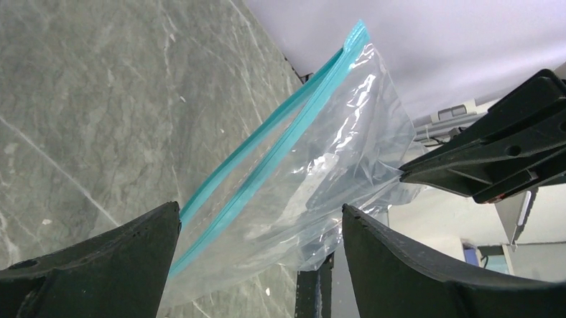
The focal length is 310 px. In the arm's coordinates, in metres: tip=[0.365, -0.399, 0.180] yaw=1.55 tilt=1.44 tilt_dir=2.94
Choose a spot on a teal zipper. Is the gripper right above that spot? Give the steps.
Teal zipper: at (332, 78)
Spot straight below the gripper: (91, 249)
Offset right in the picture: about 0.000 m
Offset up in the picture: about 0.060 m
Picture right, in the arm's axes = (cos(yaw), sin(yaw)) = (cos(1.55), sin(1.55)) = (0.021, 1.000)
Picture up, in the arm's axes = (-sin(yaw), cos(yaw)) = (-1.000, 0.021)
Move = offset right * picture right + offset up * picture up = 0.000 * (0.021, 1.000) + 0.060 * (-1.000, 0.021) = (-0.060, 0.001) m
Target = tip + move = (0.365, -0.399) + (-0.060, 0.001) = (0.305, -0.398) m
Distance to move = sqrt((-0.060)^2 + 0.001^2) = 0.060 m
Lined up (within 0.02 m)? 0.060 >= 0.02, so no
